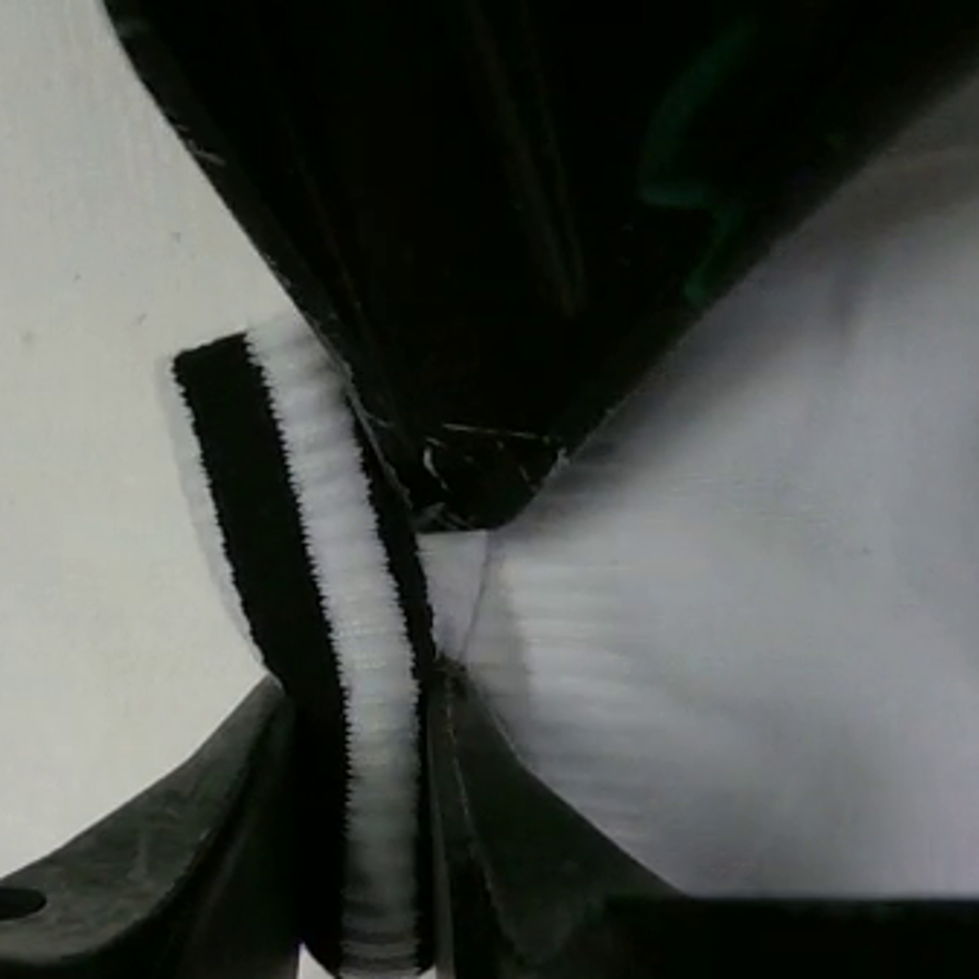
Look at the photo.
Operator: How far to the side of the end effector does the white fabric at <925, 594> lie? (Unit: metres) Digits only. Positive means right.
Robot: 0.064
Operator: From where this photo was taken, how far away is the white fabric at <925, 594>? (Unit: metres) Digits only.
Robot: 0.128
